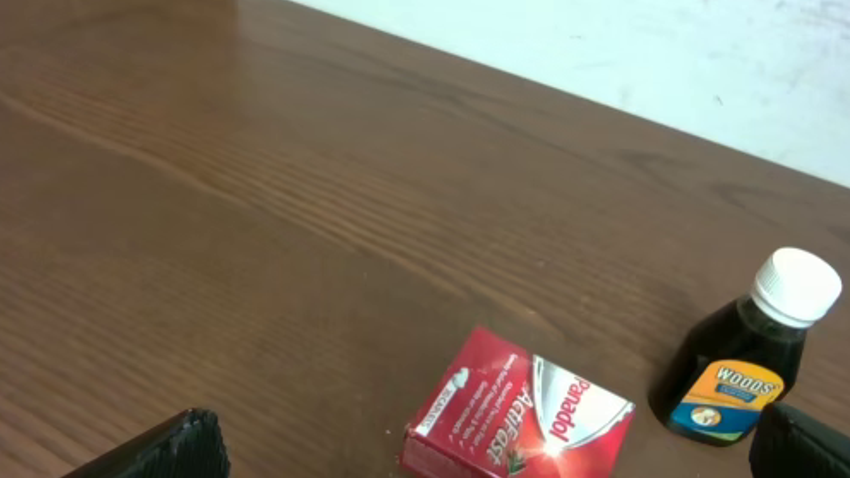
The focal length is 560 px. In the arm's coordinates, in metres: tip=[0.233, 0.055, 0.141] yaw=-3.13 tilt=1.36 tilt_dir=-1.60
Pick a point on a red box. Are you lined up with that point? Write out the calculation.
Red box: pixel (514, 432)
Where the gripper would land if it went straight down: below the image
Error right in the image ≈ 0.044 m
Error up in the image ≈ 0.083 m
Image right, in the arm's axes = (cos(yaw), sin(yaw)) = (cos(-3.13), sin(-3.13)) = (-1.000, -0.012)
Image up, in the arm's axes = (-sin(yaw), cos(yaw)) = (0.012, -1.000)
Move = error right * image right + error up * image up = 0.044 * (-1.000, -0.012) + 0.083 * (0.012, -1.000) = (-0.043, -0.084) m
Goal = tip + move = (0.233, 0.055) + (-0.043, -0.084) = (0.190, -0.029) m
Length of the move = sqrt((-0.043)^2 + (-0.084)^2) = 0.094 m
Lined up (within 0.02 m)? 0.094 >= 0.02, so no
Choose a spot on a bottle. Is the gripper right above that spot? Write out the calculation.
Bottle: pixel (732, 372)
Where the gripper would land if it went straight down: below the image
Error right in the image ≈ 0.143 m
Error up in the image ≈ 0.112 m
Image right, in the arm's axes = (cos(yaw), sin(yaw)) = (cos(-3.13), sin(-3.13)) = (-1.000, -0.012)
Image up, in the arm's axes = (-sin(yaw), cos(yaw)) = (0.012, -1.000)
Move = error right * image right + error up * image up = 0.143 * (-1.000, -0.012) + 0.112 * (0.012, -1.000) = (-0.142, -0.114) m
Goal = tip + move = (0.233, 0.055) + (-0.142, -0.114) = (0.091, -0.059) m
Length of the move = sqrt((-0.142)^2 + (-0.114)^2) = 0.182 m
Lined up (within 0.02 m)? 0.182 >= 0.02, so no
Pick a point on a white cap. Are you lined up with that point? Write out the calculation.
White cap: pixel (797, 286)
Where the gripper would land if it went straight down: below the image
Error right in the image ≈ 0.146 m
Error up in the image ≈ 0.117 m
Image right, in the arm's axes = (cos(yaw), sin(yaw)) = (cos(-3.13), sin(-3.13)) = (-1.000, -0.012)
Image up, in the arm's axes = (-sin(yaw), cos(yaw)) = (0.012, -1.000)
Move = error right * image right + error up * image up = 0.146 * (-1.000, -0.012) + 0.117 * (0.012, -1.000) = (-0.145, -0.119) m
Goal = tip + move = (0.233, 0.055) + (-0.145, -0.119) = (0.088, -0.064) m
Length of the move = sqrt((-0.145)^2 + (-0.119)^2) = 0.188 m
Lined up (within 0.02 m)? 0.188 >= 0.02, so no
